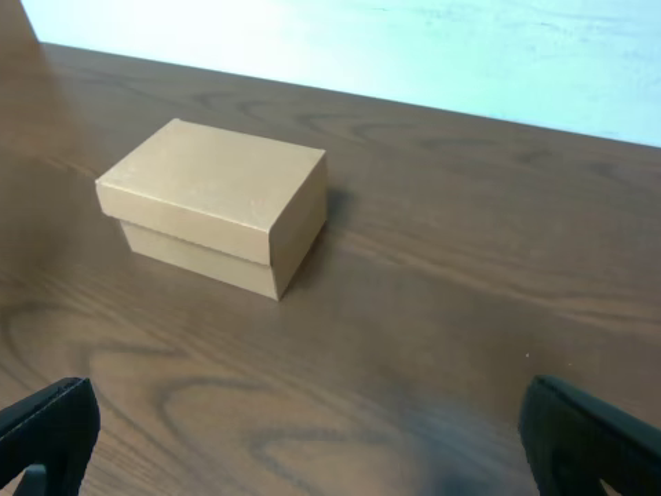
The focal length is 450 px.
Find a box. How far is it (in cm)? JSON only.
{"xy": [214, 193], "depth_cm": 42.3}
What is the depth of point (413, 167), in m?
0.608
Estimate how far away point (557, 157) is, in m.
0.607
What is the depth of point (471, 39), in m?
0.635
